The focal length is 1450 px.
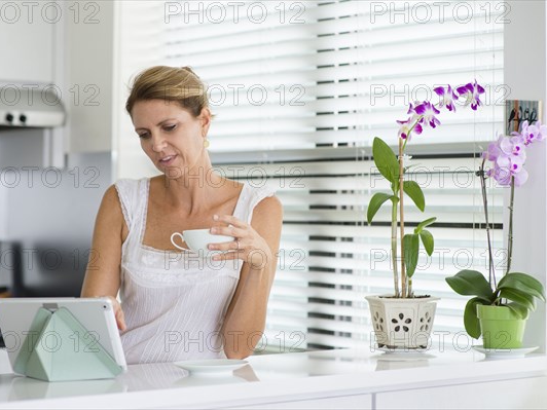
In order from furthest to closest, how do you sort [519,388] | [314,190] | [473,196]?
[314,190], [473,196], [519,388]

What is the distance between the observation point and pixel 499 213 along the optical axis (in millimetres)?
4091

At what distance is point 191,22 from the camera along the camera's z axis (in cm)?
573

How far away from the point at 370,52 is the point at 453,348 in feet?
3.56

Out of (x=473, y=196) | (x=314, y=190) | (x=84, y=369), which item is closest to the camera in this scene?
(x=84, y=369)

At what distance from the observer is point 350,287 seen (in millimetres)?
4828

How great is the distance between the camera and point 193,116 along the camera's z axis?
3641 mm

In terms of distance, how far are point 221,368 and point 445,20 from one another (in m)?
1.95

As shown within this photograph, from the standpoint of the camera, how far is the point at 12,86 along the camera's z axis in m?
5.77

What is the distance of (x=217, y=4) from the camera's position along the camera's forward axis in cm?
556

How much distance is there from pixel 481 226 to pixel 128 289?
3.79 feet

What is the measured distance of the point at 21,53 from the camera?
5803 millimetres

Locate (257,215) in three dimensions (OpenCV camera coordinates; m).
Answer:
(-0.04, 0.03, 3.71)

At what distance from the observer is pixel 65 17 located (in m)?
5.96

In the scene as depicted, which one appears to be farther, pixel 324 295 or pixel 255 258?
pixel 324 295

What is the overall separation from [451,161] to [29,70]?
2167mm

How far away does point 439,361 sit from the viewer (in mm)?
3280

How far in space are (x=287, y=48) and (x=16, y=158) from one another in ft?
5.19

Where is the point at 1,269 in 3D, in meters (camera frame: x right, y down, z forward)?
(-1.20, 0.29, 6.41)

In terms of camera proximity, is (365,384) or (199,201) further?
(199,201)

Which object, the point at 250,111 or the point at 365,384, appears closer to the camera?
the point at 365,384

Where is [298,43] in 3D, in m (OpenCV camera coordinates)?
(0.09, -0.57, 5.09)

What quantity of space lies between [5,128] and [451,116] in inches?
100.0
